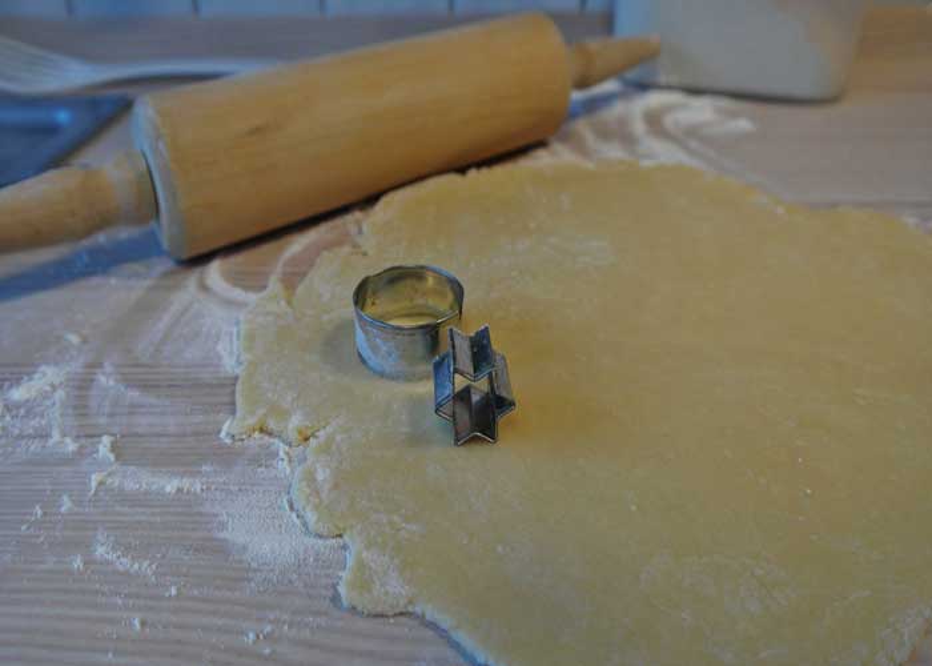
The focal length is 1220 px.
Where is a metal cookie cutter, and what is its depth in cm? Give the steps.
Location: (470, 396)
Edge pixels: (469, 336), (475, 434)
Size in the image = √((475 − 469)² + (434 − 336)²) = 98 px
True size ≈ 3.8 cm
Depth = focal length × true size ÷ size in the image = 1220 × 3.8 ÷ 98 = 47.3 cm
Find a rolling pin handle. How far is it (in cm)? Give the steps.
Location: (609, 57)
Edge pixels: (570, 69), (659, 43)
Size in the image = √((659 − 570)² + (69 − 43)²) = 93 px
True size ≈ 5.4 cm
Depth = focal length × true size ÷ size in the image = 1220 × 5.4 ÷ 93 = 70.8 cm
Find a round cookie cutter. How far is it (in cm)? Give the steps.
Location: (405, 319)
Edge pixels: (373, 370), (437, 268)
Size in the image = √((437 − 373)² + (370 − 268)²) = 120 px
True size ≈ 5.2 cm
Depth = focal length × true size ÷ size in the image = 1220 × 5.2 ÷ 120 = 52.9 cm
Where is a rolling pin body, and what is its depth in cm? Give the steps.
Location: (345, 128)
Edge pixels: (157, 180), (565, 64)
Size in the image = √((565 − 157)² + (180 − 64)²) = 424 px
True size ≈ 20.8 cm
Depth = focal length × true size ÷ size in the image = 1220 × 20.8 ÷ 424 = 59.8 cm
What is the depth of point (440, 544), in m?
0.436
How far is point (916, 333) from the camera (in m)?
0.520
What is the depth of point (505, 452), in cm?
46.7
